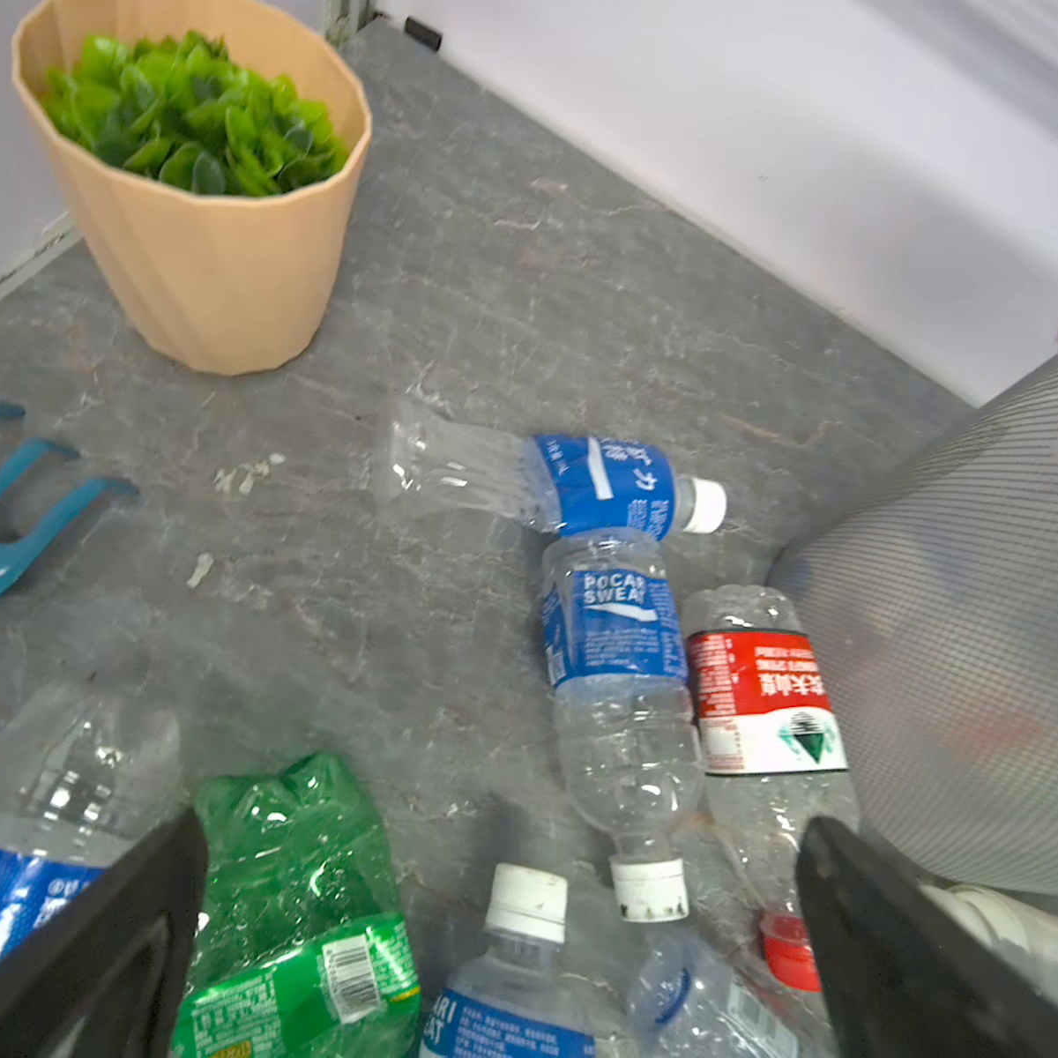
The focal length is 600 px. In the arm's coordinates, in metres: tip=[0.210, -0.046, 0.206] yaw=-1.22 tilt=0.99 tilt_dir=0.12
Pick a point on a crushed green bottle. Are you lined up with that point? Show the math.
Crushed green bottle: at (298, 852)
Going straight down, the gripper lands at: (339, 862)
Offset right in the picture ≈ -0.016 m
Offset up in the picture ≈ 0.003 m
Picture right, in the arm's axes = (cos(yaw), sin(yaw)) = (cos(-1.22), sin(-1.22)) = (0.344, -0.939)
Picture up, in the arm's axes = (-sin(yaw), cos(yaw)) = (0.939, 0.344)
Move = offset right * picture right + offset up * picture up = -0.016 * (0.344, -0.939) + 0.003 * (0.939, 0.344) = (-0.003, 0.016) m
Goal = tip + move = (0.210, -0.046) + (-0.003, 0.016) = (0.207, -0.030) m
Distance to move = sqrt((-0.003)^2 + 0.016^2) = 0.016 m
Lined up (within 0.02 m)? 0.016 < 0.02, so yes
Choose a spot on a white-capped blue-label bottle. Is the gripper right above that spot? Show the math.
White-capped blue-label bottle: at (518, 999)
Going straight down, the gripper lands at: (339, 862)
Offset right in the picture ≈ 0.067 m
Offset up in the picture ≈ -0.043 m
Picture right, in the arm's axes = (cos(yaw), sin(yaw)) = (cos(-1.22), sin(-1.22)) = (0.344, -0.939)
Picture up, in the arm's axes = (-sin(yaw), cos(yaw)) = (0.939, 0.344)
Move = offset right * picture right + offset up * picture up = 0.067 * (0.344, -0.939) + (-0.043) * (0.939, 0.344) = (-0.017, -0.078) m
Goal = tip + move = (0.210, -0.046) + (-0.017, -0.078) = (0.193, -0.124) m
Distance to move = sqrt((-0.017)^2 + (-0.078)^2) = 0.080 m
Lined up (within 0.02 m)? 0.080 >= 0.02, so no
